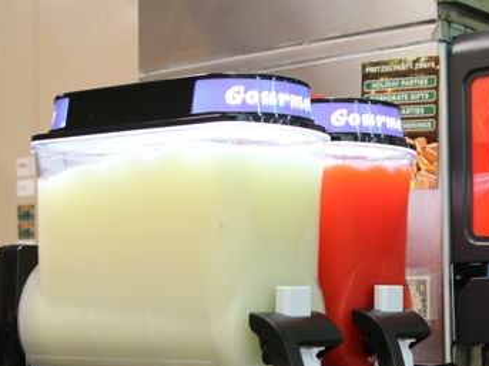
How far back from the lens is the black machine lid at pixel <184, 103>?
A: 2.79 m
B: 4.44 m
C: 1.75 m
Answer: C
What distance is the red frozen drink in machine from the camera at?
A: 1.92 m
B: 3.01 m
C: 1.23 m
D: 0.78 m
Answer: A
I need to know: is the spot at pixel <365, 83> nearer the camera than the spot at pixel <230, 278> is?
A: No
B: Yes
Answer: A
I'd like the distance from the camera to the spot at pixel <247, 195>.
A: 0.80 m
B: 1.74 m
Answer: B
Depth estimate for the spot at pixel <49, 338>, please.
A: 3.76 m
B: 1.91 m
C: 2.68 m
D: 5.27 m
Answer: B
